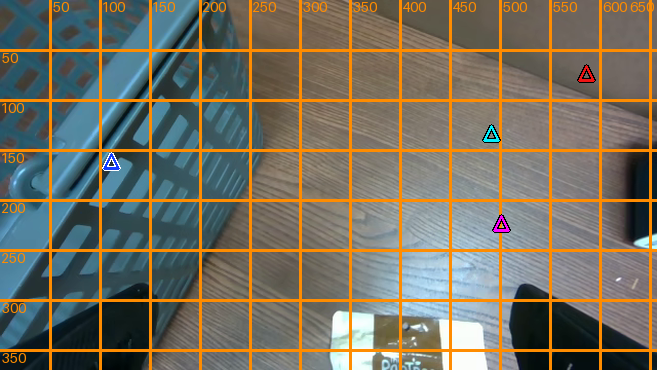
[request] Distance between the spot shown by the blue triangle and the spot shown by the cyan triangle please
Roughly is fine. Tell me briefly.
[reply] Around 40cm.
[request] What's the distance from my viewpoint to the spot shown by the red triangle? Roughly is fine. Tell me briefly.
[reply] Roughly 39cm.
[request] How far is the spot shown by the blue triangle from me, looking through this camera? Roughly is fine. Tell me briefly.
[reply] The depth is 14cm.
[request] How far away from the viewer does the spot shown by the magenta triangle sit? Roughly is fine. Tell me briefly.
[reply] Approximately 38cm.
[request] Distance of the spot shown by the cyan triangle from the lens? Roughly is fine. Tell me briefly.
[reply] 41cm from the camera.
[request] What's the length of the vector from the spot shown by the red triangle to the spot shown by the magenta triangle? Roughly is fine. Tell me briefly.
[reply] Just about 21cm.
